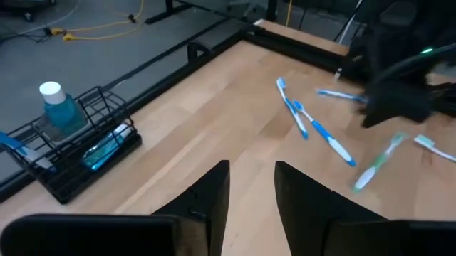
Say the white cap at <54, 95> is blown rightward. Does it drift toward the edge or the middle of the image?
the middle
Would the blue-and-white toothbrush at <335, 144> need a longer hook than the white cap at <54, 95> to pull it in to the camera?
yes
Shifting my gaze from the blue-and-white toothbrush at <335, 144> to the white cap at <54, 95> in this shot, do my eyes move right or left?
left
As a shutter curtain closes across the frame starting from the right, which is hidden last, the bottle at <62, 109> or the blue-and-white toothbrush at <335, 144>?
the bottle
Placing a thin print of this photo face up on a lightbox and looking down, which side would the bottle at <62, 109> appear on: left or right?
left
